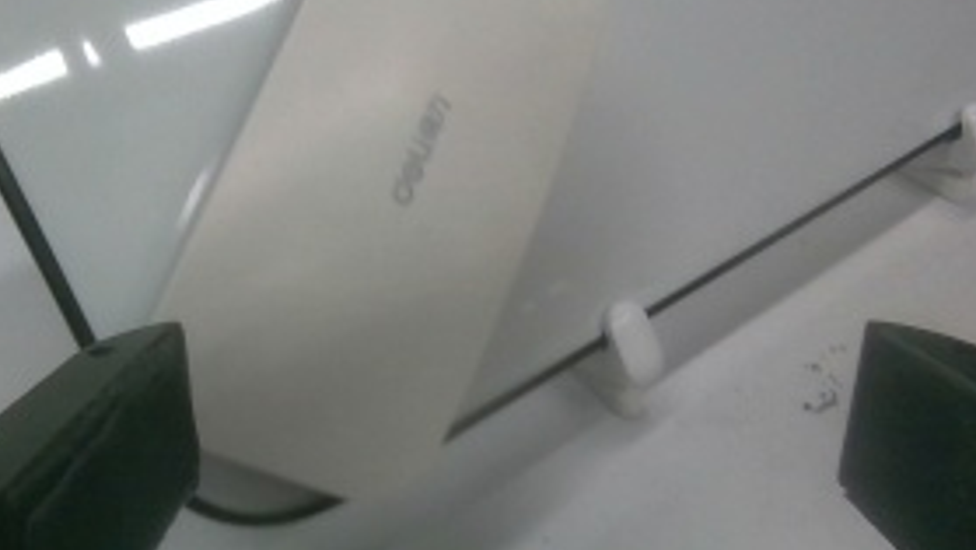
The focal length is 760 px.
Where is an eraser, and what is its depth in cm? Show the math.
Position in the image: (390, 204)
Edge pixels: (245, 125), (527, 240)
Span in pixels = √((527 − 245)² + (240 − 125)²) = 305 px
Physical span ≈ 6.0 cm
Depth = focal length × physical span / span in pixels = 760 × 6.0 / 305 = 15.0 cm
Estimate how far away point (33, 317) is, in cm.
24.4
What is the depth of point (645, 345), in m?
0.199
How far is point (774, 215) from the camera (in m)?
0.227
